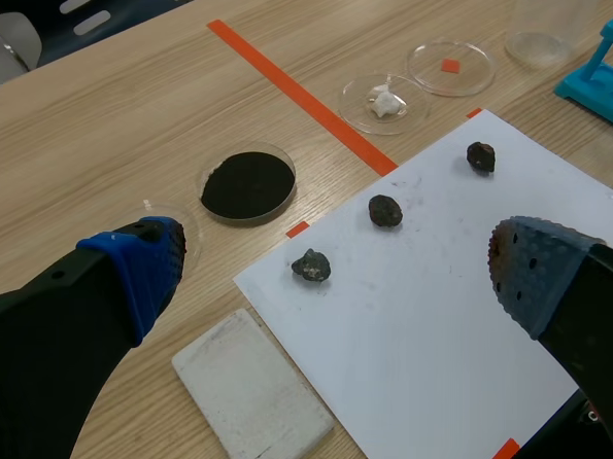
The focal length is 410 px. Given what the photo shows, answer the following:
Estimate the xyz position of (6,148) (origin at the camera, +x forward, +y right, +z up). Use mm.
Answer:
(413, -309, 84)

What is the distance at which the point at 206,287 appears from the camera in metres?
0.312

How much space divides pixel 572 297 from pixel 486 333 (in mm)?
216

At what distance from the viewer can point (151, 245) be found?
0.097m

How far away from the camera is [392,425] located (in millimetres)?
250

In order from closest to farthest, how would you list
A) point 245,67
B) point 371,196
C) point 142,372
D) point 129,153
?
point 142,372, point 371,196, point 129,153, point 245,67

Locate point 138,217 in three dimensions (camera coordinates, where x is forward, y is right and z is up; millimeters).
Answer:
(354, -147, 10)

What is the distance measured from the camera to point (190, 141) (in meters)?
0.402

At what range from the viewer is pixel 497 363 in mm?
268

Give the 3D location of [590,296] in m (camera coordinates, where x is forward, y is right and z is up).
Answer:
(0.079, 0.056, -0.013)

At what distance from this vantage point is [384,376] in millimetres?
268

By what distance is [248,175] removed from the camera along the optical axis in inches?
14.53

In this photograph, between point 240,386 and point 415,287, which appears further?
point 415,287

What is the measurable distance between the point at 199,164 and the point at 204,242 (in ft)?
0.293

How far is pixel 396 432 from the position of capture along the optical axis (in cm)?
24.8

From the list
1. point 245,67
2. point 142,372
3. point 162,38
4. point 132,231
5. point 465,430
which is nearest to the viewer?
point 132,231

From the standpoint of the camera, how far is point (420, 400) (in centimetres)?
25.8

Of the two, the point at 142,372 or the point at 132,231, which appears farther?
the point at 142,372

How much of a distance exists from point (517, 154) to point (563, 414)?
0.730ft

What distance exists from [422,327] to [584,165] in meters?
0.221

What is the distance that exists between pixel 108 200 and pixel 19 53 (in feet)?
3.102

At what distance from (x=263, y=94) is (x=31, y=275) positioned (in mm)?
278

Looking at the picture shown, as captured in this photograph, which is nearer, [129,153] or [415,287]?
[415,287]
